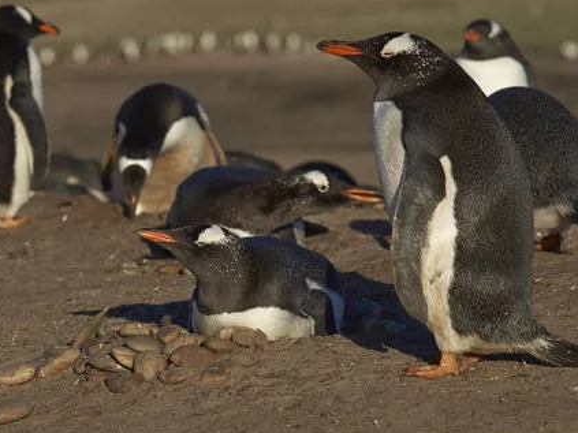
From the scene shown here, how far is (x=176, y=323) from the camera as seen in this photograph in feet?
42.6

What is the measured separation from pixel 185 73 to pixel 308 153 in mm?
11754

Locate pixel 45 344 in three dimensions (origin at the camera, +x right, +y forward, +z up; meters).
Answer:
(-1.03, 12.63, -0.54)

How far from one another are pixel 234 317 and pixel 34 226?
7859 millimetres

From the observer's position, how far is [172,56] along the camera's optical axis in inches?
1846

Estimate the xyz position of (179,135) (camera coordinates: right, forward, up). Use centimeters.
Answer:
(-73, 1995, 54)

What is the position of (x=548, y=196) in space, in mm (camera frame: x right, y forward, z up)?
(1209, 13921, 95)

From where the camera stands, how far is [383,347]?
1141 cm

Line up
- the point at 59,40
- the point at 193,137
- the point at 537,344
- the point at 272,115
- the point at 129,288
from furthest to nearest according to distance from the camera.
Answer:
the point at 59,40, the point at 272,115, the point at 193,137, the point at 129,288, the point at 537,344

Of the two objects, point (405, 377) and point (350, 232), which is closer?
point (405, 377)

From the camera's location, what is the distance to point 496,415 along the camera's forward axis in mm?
9609

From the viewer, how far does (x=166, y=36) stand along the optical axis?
5366 centimetres

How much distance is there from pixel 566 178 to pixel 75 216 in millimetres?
6368

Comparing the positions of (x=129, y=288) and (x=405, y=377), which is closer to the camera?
(x=405, y=377)

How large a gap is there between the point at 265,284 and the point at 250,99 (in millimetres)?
26712

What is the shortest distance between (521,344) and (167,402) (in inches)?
51.9

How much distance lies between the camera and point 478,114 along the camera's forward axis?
10656 mm

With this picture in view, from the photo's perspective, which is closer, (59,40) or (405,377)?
(405,377)

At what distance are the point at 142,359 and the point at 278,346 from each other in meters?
0.64

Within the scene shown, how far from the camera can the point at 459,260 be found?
1038 cm

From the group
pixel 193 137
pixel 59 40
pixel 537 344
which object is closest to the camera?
pixel 537 344

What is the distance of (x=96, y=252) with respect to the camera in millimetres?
17126

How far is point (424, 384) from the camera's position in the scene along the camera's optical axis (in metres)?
10.3
